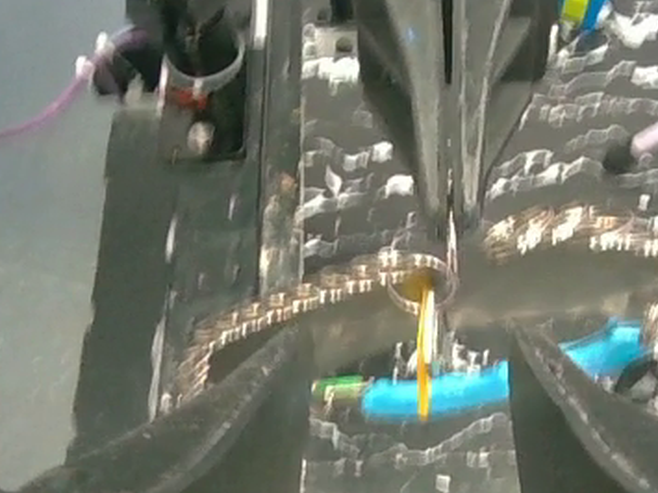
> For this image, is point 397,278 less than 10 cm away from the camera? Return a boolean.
false
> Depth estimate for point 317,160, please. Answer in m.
around 0.579 m
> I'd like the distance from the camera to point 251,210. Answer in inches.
around 22.6 in
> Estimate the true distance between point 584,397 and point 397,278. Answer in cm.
around 9.6 cm
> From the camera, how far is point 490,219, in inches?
around 21.0 in
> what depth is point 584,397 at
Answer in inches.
around 4.0 in
